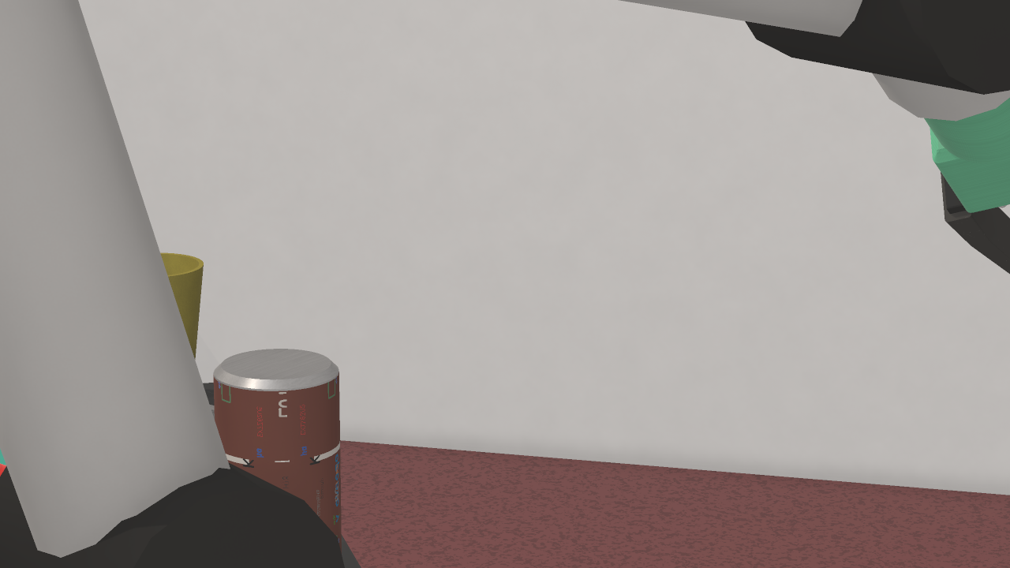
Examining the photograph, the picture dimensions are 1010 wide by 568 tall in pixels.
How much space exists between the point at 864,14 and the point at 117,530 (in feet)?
1.109

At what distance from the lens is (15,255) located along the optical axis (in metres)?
0.827

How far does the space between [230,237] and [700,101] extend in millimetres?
830

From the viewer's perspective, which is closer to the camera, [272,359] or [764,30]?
[764,30]

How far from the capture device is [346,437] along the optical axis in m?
4.220

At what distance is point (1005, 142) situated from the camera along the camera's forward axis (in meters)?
1.056

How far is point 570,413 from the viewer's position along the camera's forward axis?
4.113 m

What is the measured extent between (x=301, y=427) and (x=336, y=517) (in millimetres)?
62

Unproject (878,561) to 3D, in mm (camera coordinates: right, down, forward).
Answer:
(548, 407, 3682)

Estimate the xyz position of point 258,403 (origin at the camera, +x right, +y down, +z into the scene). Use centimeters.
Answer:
(-12.7, 6.2, 129.7)

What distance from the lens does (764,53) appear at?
3889mm

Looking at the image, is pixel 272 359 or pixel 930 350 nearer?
pixel 272 359

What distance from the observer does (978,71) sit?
0.948 meters

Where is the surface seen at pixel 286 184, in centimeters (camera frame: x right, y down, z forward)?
(-35.9, -16.3, 413.5)

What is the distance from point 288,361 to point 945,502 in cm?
274.0

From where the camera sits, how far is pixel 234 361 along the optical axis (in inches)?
52.30

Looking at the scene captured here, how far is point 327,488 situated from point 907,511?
8.786 ft

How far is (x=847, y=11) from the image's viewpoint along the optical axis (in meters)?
0.949

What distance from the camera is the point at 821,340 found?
156.67 inches

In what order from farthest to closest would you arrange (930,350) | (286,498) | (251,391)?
(930,350), (251,391), (286,498)

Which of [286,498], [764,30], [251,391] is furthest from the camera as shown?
[251,391]

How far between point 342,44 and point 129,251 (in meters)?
3.230

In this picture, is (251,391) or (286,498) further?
(251,391)
